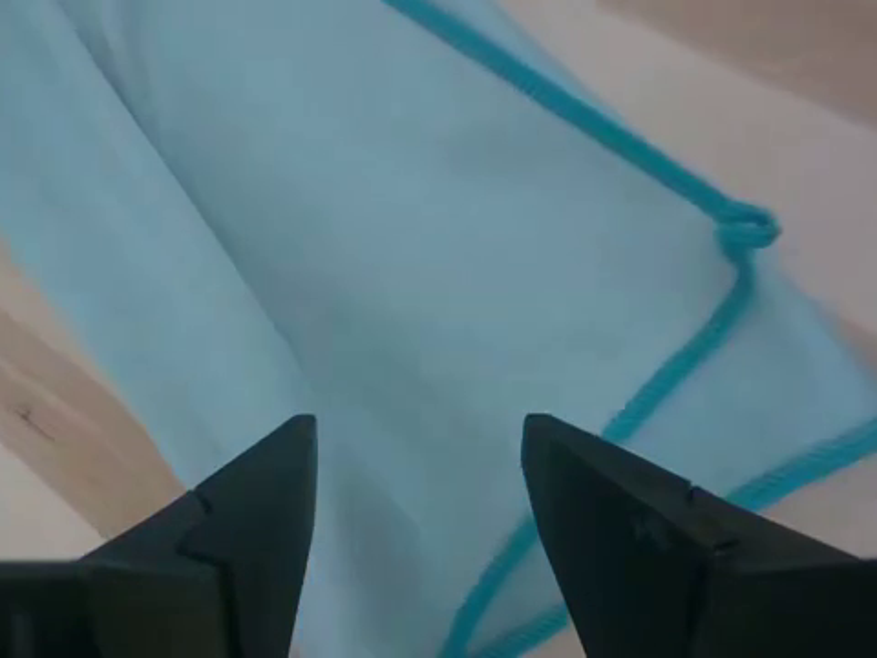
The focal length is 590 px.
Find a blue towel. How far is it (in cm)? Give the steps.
Pixel: (338, 220)
Edge pixels: (124, 395), (561, 67)
Size in pixels = sqrt((561 - 124)^2 + (395 - 67)^2) = 546 px
Real size ≈ 17.0 cm
Depth = focal length * real size / size in pixels = 590 * 17.0 / 546 = 18.4 cm
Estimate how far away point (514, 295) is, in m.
0.168
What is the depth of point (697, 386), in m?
0.155
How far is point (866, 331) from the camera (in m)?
0.146
